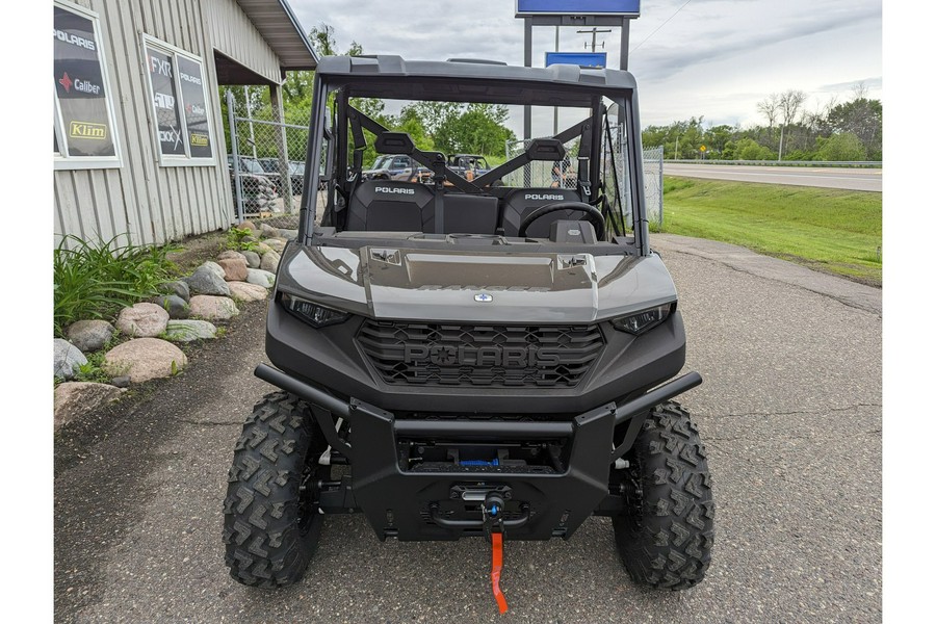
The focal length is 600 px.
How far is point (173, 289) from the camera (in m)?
5.609
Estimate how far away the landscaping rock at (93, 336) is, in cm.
441.0
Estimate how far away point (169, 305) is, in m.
5.320
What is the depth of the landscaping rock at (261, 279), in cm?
708.2
